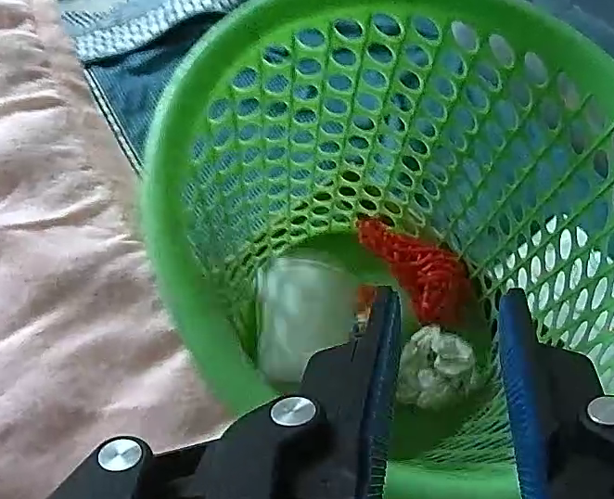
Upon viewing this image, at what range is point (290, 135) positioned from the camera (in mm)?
345

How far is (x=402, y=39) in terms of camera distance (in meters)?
0.305

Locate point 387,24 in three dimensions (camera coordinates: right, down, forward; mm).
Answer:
(42, -126, 301)

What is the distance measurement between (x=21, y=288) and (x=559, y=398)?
0.187 meters

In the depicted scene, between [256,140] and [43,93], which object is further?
[256,140]

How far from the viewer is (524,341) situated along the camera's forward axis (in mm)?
99

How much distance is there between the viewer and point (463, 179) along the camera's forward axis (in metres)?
0.390

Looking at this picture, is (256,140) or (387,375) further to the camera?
(256,140)

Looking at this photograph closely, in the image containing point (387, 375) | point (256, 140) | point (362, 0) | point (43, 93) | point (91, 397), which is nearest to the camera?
point (387, 375)

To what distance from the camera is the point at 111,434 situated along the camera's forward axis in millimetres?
177

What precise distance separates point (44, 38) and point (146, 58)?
39.5 centimetres

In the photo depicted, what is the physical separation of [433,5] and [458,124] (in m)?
0.091

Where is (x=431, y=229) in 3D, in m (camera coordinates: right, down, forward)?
(0.099, -0.015, 0.448)

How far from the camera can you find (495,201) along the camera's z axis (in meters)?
0.384

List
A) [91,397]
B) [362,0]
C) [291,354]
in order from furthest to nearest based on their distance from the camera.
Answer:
[291,354], [362,0], [91,397]

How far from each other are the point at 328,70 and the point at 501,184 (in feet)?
0.478

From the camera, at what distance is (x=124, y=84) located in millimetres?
621

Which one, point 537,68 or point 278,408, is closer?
point 278,408

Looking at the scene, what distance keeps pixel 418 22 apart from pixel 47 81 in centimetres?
20.3

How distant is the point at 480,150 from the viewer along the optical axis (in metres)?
0.363

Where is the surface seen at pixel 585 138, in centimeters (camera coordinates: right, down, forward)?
(16.1, -6.3, 30.0)

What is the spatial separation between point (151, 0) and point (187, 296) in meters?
0.622

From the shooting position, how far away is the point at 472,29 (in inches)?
11.70
